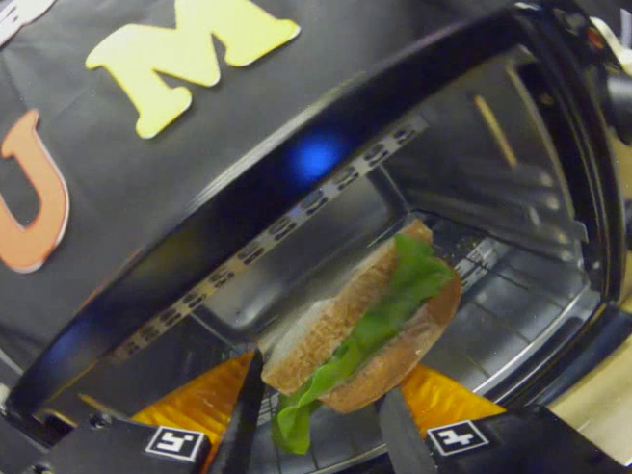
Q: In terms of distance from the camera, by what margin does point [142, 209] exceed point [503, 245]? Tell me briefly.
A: 0.29 m more distance.
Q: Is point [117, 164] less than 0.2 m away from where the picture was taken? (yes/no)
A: No.
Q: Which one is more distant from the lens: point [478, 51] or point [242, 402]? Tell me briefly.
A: Farther: point [242, 402]
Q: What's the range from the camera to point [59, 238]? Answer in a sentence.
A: It's about 0.45 m away.
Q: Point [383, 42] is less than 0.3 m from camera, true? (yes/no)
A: No.
